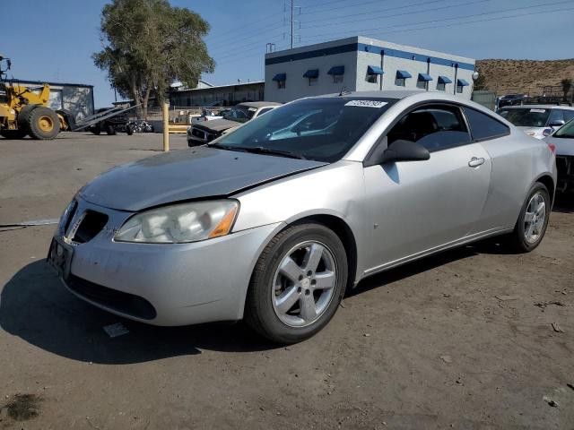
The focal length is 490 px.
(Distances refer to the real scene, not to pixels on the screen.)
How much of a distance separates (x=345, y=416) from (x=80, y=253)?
1630mm

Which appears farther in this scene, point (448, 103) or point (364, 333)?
point (448, 103)

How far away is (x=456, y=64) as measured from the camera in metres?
44.7

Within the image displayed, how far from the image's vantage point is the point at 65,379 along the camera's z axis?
253 cm

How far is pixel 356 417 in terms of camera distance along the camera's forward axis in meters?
2.28

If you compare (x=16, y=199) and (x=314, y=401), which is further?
(x=16, y=199)

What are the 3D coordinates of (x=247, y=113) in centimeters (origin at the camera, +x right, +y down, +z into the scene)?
(-106, -277, 1327)

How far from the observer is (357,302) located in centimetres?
361

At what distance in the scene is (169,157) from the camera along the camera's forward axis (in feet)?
12.0

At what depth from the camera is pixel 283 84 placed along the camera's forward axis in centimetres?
4222

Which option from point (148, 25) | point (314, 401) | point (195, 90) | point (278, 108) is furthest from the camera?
point (195, 90)

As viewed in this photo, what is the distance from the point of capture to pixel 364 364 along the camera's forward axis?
2.76m

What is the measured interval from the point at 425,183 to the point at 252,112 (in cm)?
1023

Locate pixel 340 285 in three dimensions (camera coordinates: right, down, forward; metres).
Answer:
(0.34, 0.45, 3.09)

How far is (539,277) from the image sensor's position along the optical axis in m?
4.23

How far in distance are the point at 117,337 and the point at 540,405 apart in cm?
236

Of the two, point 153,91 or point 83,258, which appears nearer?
point 83,258

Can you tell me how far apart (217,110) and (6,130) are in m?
32.4

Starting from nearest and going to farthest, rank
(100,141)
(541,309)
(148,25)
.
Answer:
1. (541,309)
2. (100,141)
3. (148,25)

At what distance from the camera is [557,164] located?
7.07 metres

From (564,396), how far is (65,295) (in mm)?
3246

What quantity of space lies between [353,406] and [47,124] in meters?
21.3

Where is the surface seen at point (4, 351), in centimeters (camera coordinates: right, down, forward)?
(-161, 78, 278)
